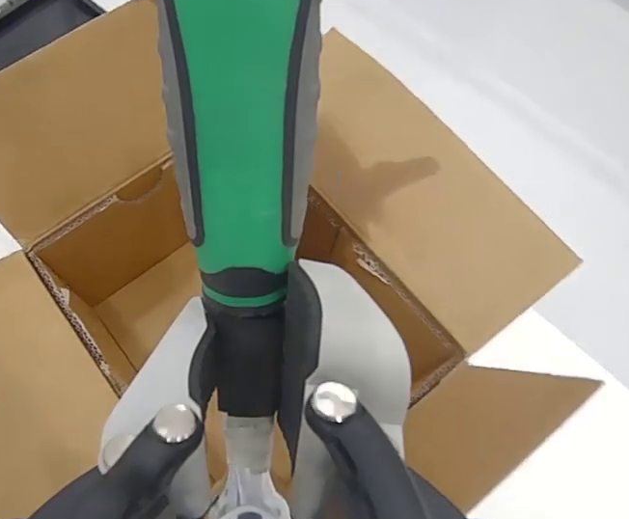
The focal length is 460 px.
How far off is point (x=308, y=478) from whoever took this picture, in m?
Around 0.09 m.

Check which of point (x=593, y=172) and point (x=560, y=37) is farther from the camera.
Point (x=560, y=37).

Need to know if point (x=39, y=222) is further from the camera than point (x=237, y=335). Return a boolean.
True

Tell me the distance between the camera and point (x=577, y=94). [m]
Around 1.57 m.

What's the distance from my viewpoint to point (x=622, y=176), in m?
Around 1.45 m.

